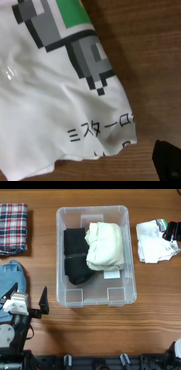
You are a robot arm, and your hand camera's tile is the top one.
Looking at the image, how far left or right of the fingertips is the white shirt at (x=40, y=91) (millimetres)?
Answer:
Just about 31 millimetres left.
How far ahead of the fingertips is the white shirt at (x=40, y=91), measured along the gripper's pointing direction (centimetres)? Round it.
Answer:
7 centimetres along the approach axis.
